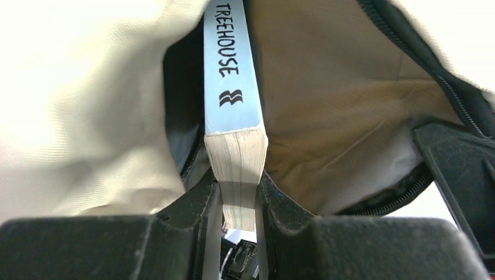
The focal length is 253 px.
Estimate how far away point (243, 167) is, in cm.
10.6
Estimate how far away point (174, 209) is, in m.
0.082
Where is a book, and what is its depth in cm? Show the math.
Location: (230, 87)
Endpoints: (205, 116), (262, 115)
Size in the image = √((262 - 205)² + (116 - 115)²) = 57 px
True size ≈ 2.1 cm
Distance = focal length · true size / size in the image = 253 · 2.1 / 57 = 9.3 cm
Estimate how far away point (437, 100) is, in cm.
13.8
